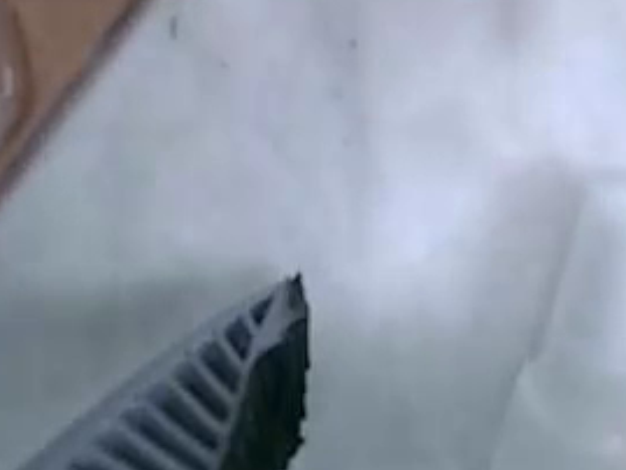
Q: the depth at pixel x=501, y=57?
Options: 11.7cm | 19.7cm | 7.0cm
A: 11.7cm
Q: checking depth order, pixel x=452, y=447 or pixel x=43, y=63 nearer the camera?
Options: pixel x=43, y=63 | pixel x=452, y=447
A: pixel x=43, y=63
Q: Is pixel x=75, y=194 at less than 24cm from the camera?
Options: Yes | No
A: Yes
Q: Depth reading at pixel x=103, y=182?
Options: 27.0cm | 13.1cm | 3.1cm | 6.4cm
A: 13.1cm
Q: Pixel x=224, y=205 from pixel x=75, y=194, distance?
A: 1.8cm
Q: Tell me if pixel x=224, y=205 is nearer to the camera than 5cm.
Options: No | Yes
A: No
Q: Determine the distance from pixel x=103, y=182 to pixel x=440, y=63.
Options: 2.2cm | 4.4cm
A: 4.4cm
